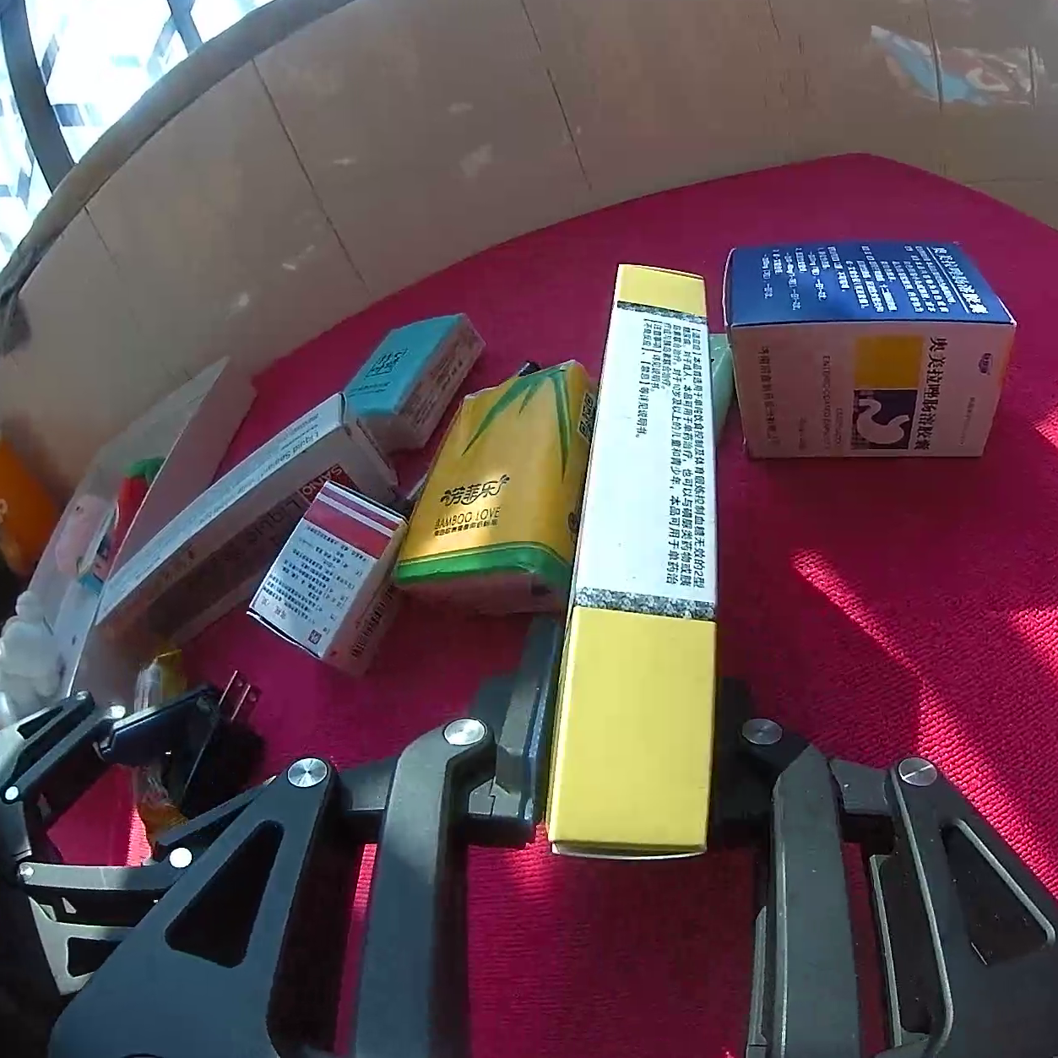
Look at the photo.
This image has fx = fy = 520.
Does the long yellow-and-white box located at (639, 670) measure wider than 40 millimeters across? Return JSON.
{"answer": false}
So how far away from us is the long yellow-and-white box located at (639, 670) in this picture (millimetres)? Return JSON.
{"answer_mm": 68}
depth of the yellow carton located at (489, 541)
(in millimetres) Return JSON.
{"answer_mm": 128}
